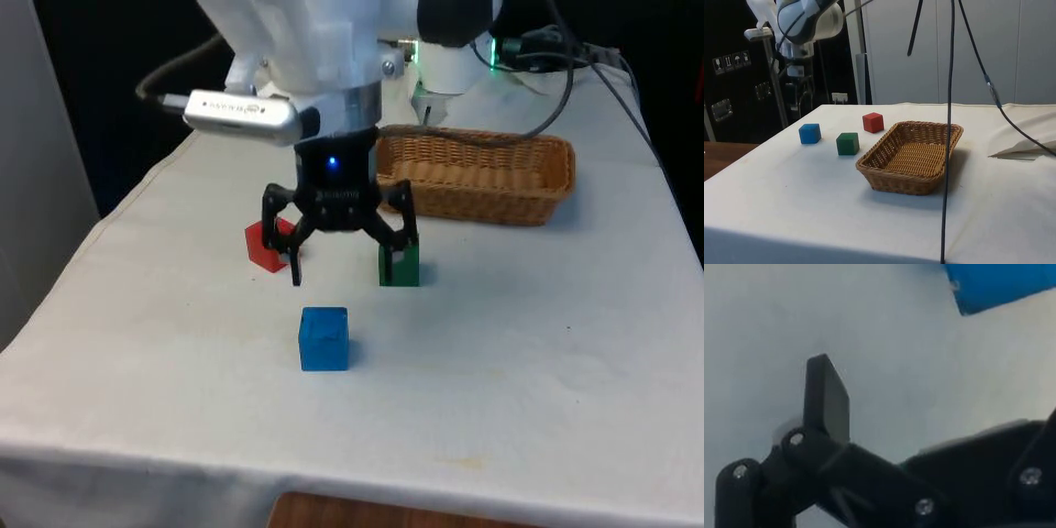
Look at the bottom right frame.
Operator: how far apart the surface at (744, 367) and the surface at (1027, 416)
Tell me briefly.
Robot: Best guess: 14.9 cm.
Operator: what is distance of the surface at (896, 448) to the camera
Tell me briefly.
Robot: About 40.3 cm from the camera.
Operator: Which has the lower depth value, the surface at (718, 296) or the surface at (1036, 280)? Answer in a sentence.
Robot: That's the surface at (1036, 280).
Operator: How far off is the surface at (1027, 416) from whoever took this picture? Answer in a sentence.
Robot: I'd estimate 39.1 cm.
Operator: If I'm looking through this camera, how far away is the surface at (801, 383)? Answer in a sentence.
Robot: It's 38.1 cm away.
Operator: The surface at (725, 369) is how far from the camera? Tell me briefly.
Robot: Somewhere near 37.8 cm.
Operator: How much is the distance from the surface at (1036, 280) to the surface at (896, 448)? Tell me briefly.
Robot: 14.1 cm or so.
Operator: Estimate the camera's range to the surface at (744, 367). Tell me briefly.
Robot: Close to 37.7 cm.
